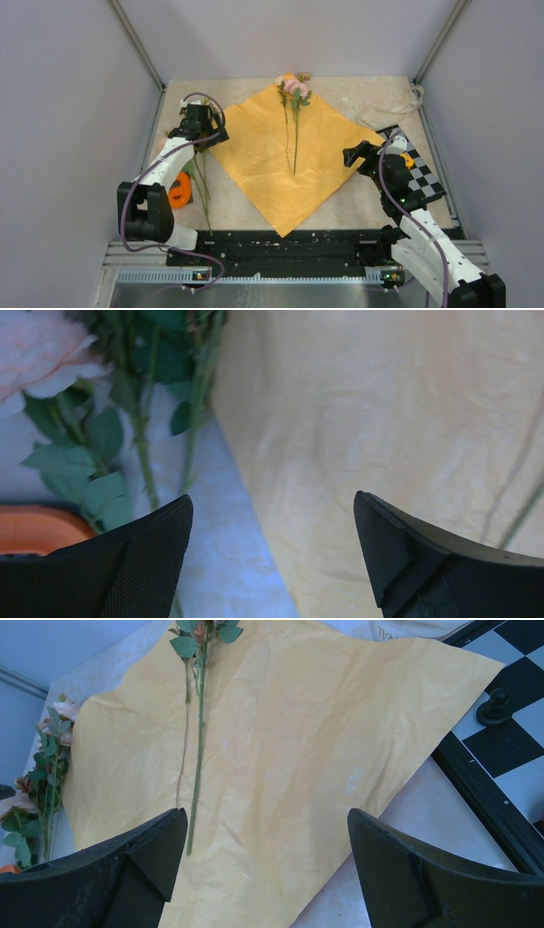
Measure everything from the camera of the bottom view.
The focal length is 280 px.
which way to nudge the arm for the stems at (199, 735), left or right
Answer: Relative to the end effector, the stems at (199, 735) falls on the left.
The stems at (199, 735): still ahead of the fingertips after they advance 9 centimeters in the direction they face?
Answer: Yes
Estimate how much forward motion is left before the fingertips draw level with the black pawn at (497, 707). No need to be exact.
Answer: The black pawn at (497, 707) lies ahead of the gripper tips, along the gripper axis, by 8 centimeters.
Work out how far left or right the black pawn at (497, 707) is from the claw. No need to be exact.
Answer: With respect to the gripper tips, the lateral displacement of the black pawn at (497, 707) is 16 centimeters to the right.
